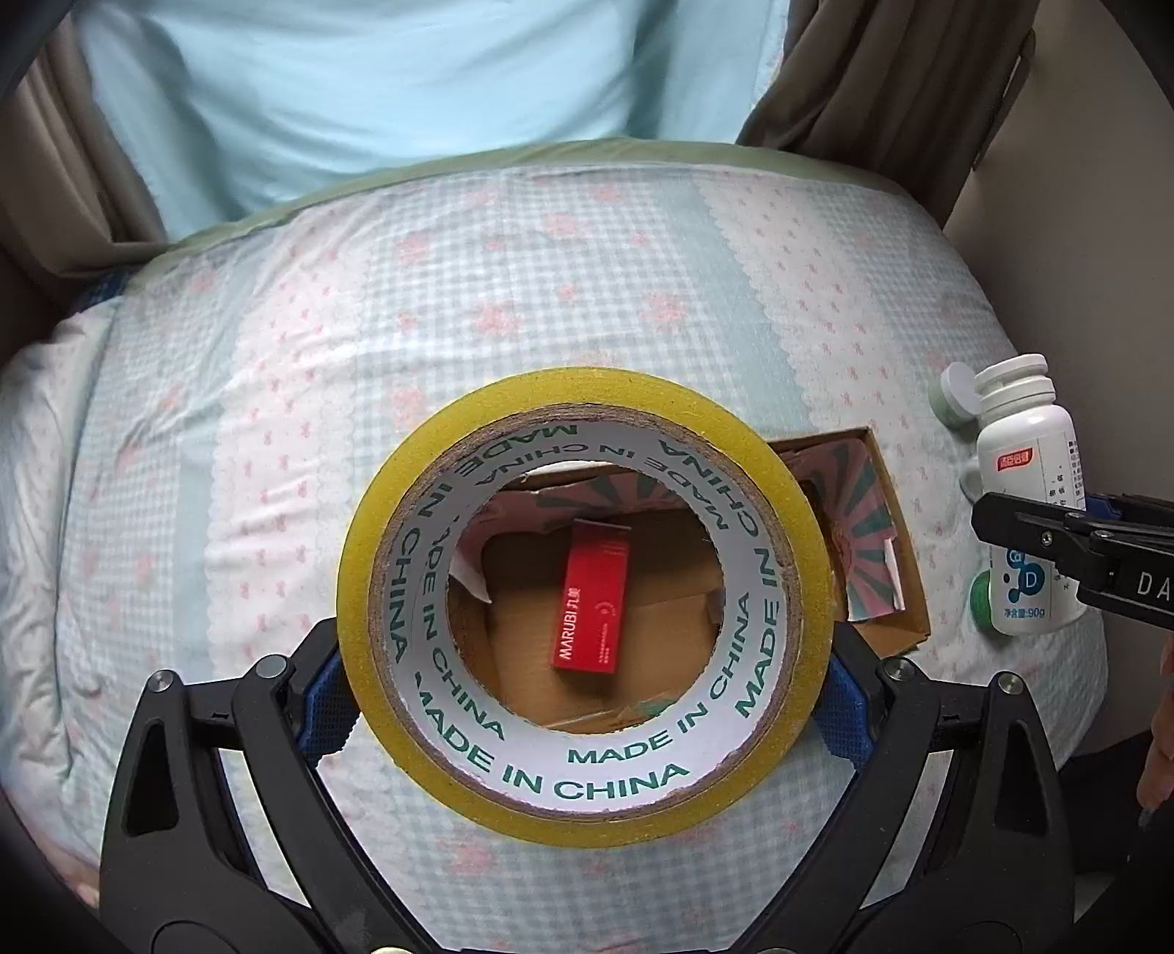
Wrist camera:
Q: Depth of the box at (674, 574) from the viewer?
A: 33.8 cm
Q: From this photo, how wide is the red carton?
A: 4.0 cm
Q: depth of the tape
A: 7.4 cm
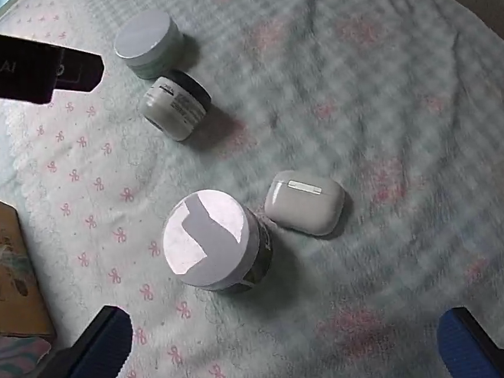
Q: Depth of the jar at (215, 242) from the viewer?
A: 23.8 cm
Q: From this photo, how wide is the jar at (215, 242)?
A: 8.1 cm
